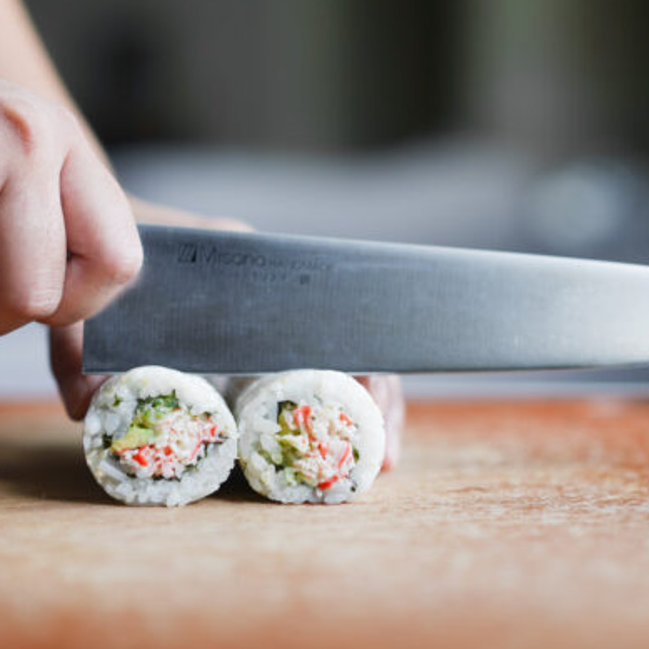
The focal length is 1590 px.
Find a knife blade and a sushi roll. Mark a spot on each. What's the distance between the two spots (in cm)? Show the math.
Knife blade: at (417, 312), depth ~ 49.6 cm
Sushi roll: at (159, 437), depth ~ 44.7 cm
Offset in the image plane ~ 8.4 cm
Depth offset = 49.6 - 44.7 = 4.9 cm
Straight-line distance = sqrt(offset in the image plane**2 + depth offset**2) = sqrt(8.4**2 + 4.9**2) = 9.7 cm
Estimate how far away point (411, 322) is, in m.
0.495
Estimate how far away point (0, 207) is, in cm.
43.0
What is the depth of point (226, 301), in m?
0.490
